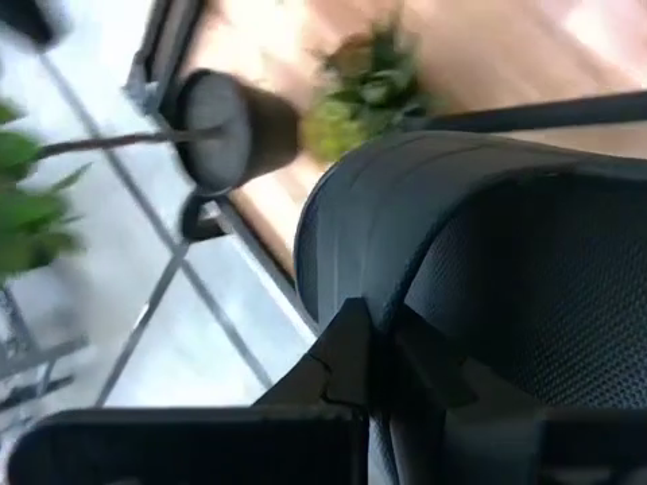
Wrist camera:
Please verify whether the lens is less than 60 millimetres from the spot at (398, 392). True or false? false
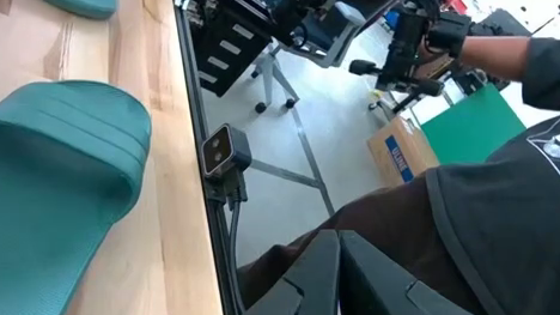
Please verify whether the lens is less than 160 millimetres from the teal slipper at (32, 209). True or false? false
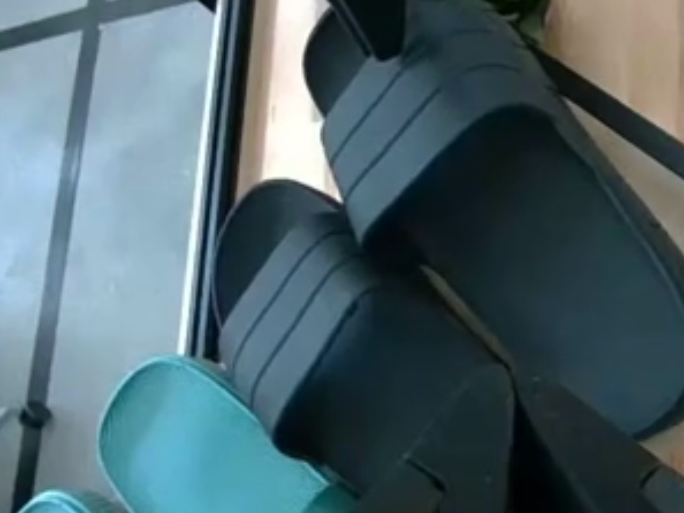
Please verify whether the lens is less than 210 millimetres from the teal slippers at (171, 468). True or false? false
